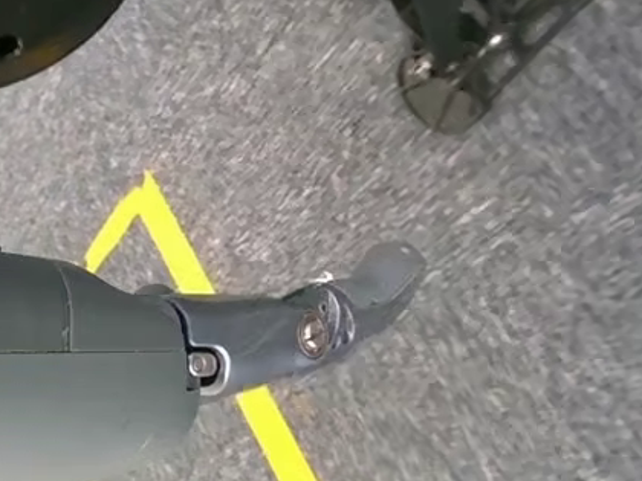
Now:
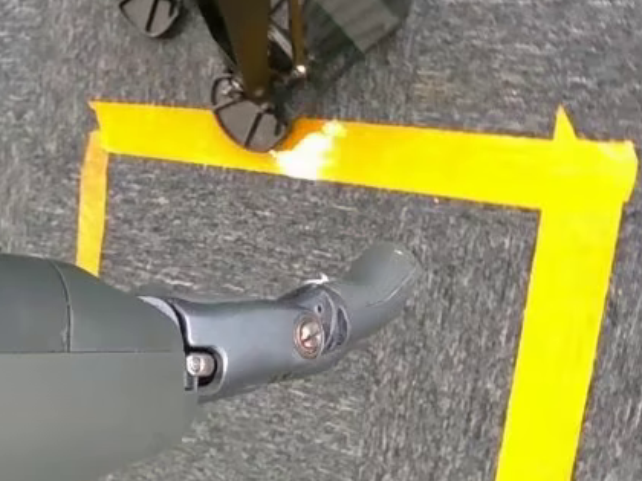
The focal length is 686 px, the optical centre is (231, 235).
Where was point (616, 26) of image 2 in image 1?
out of view
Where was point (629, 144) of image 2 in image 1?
out of view
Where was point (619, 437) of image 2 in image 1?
out of view
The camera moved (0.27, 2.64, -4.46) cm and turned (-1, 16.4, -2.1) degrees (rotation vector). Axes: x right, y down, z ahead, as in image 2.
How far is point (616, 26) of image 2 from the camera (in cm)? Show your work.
Same point in image 1: out of view, so can't triangulate
Depth by eye ≈ 49.8 cm
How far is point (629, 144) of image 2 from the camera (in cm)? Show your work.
Same point in image 1: out of view, so can't triangulate
Depth by eye ≈ 49.9 cm
